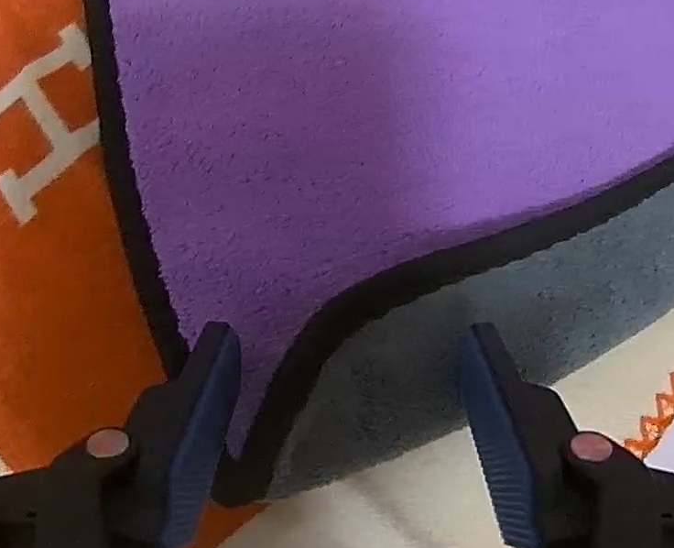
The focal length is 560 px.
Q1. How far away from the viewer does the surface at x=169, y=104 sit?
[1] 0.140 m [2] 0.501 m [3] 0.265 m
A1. 1

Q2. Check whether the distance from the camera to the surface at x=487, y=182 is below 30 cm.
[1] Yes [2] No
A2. 1

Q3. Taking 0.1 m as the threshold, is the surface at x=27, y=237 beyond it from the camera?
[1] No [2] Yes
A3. 2

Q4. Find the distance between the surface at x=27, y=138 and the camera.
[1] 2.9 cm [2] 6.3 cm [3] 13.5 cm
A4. 3

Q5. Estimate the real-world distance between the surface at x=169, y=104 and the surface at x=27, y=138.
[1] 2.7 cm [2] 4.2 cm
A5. 2

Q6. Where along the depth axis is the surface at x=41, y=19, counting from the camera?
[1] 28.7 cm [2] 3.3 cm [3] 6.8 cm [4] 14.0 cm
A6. 4

